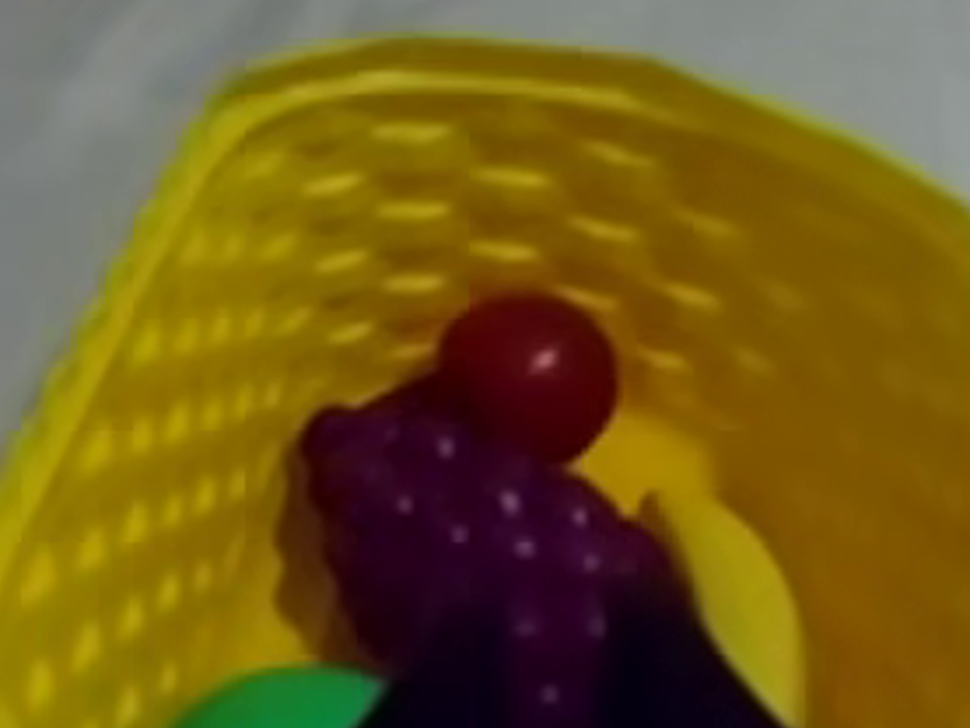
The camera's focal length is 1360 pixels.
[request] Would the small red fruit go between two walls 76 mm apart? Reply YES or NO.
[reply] YES
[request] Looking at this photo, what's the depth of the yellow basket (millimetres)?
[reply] 321 mm
